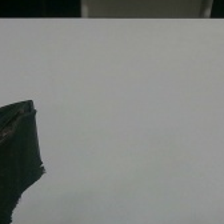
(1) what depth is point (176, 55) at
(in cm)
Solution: 32.9 cm.
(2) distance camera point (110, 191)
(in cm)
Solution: The camera is 16.9 cm from point (110, 191).
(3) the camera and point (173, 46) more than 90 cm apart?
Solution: no
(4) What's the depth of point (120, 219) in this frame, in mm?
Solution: Roughly 154 mm.
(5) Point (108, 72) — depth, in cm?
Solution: 28.9 cm from the camera.
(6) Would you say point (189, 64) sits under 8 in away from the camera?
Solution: no
